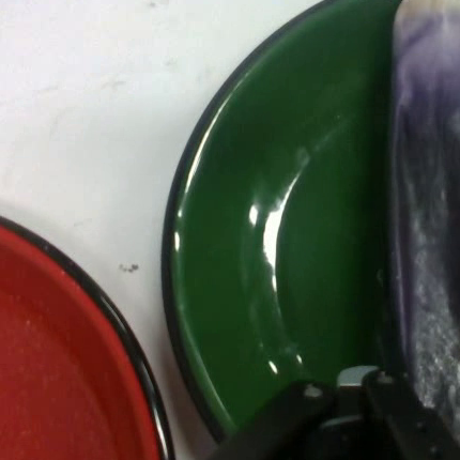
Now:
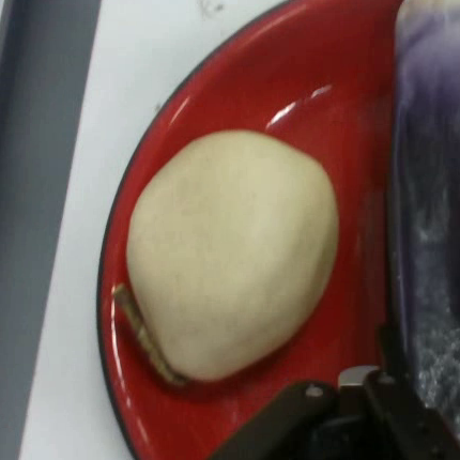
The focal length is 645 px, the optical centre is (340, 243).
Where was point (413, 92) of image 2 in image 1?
moved
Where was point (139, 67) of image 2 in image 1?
out of view
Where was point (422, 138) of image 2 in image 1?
moved
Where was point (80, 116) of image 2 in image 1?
out of view
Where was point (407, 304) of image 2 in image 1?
moved
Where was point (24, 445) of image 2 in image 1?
out of view
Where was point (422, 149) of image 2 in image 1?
moved
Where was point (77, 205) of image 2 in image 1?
out of view
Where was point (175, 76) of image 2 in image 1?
out of view
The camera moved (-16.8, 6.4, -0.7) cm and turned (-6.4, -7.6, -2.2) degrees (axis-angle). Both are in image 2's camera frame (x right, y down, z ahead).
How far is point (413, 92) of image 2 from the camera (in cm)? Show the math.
Match in image 1: it moved, so can't triangulate
Estimated depth ~ 20.1 cm
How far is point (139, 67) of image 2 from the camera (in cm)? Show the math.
Match in image 1: out of view, so can't triangulate
Estimated depth ~ 30.7 cm
